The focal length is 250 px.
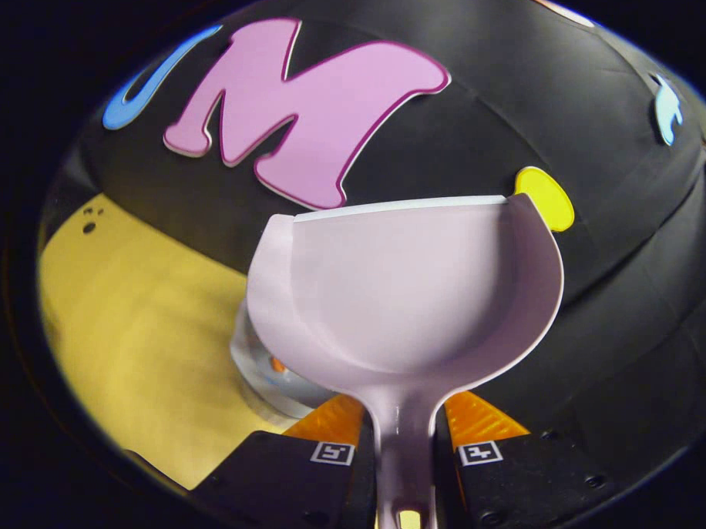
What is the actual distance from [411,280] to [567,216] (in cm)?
28.3

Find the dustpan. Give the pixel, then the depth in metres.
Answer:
(404,290), 0.155 metres

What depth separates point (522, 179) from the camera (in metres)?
0.23

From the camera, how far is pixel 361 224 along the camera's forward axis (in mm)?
177

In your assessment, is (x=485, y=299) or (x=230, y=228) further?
(x=230, y=228)

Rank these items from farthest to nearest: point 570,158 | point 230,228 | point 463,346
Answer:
point 230,228, point 570,158, point 463,346

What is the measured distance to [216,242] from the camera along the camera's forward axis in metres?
0.41

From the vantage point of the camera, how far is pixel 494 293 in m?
0.14

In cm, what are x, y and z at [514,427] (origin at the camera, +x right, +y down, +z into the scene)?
(6.0, 7.6, 6.2)

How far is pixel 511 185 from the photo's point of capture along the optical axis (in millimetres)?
240

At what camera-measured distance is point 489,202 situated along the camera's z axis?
156 millimetres

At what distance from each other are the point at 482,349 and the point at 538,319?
0.132ft

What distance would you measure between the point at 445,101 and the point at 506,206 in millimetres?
143

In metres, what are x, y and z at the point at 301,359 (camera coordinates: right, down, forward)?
(-0.031, 0.059, 0.127)

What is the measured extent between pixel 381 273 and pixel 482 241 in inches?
2.91

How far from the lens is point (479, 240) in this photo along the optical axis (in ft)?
0.49

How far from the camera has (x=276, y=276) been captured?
0.550 feet

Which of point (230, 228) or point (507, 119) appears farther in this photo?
point (230, 228)
